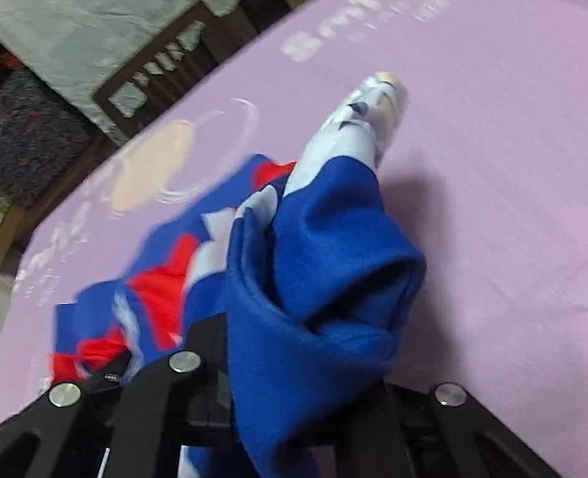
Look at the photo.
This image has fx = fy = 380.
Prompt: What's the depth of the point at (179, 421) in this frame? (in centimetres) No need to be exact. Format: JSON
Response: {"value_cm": 7}

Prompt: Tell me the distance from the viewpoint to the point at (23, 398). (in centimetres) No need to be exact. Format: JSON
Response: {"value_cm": 33}

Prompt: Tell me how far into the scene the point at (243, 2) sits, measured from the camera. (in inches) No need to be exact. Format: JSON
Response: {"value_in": 38}

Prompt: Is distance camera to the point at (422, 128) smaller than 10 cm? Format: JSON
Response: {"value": false}

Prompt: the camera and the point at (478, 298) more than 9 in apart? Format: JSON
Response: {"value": false}

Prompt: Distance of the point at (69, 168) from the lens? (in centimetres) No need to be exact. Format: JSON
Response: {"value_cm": 122}

